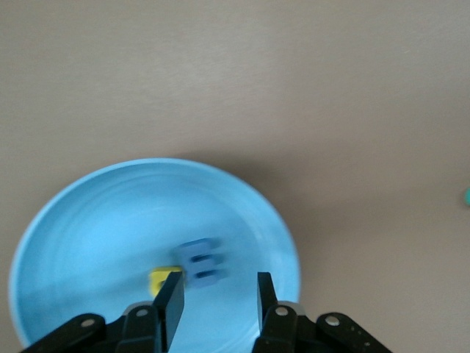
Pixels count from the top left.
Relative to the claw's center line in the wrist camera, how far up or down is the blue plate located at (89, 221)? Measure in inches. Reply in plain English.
In gripper coordinates, the vertical delta from the gripper's pointing axis to the blue plate located at (89, 221) is 1.1 inches up.
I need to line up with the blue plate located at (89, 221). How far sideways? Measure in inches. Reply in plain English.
Seen from the wrist camera, the blue plate located at (89, 221) is offset from the fingertips by 3.7 inches left.
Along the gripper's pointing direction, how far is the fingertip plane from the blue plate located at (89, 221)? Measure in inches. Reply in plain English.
Moving straight along its axis, the tool tip reaches the level of the blue plate located at (89, 221) after 1.5 inches.
